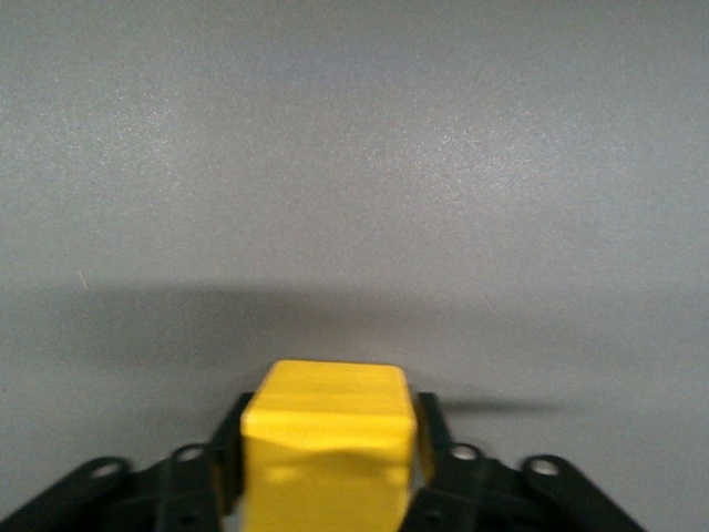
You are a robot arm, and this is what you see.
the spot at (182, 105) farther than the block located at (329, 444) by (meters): 0.042
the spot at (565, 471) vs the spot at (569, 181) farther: spot at (569, 181)
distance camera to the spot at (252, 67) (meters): 0.163
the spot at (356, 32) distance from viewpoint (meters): 0.162
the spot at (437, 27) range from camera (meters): 0.163
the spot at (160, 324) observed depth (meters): 0.171
